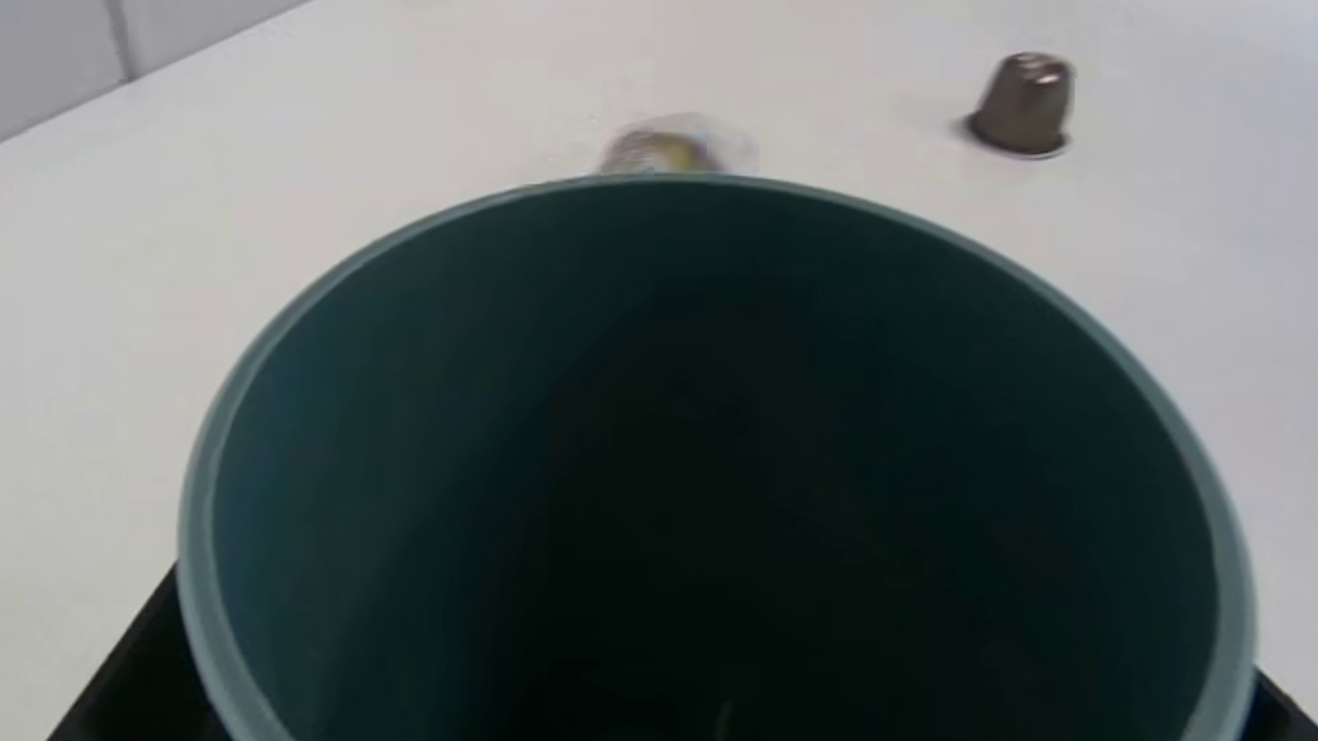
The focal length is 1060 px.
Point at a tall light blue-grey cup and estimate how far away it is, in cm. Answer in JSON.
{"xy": [714, 577], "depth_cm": 12.7}
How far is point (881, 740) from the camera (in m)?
0.120
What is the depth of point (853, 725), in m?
0.125
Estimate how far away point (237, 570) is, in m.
0.079
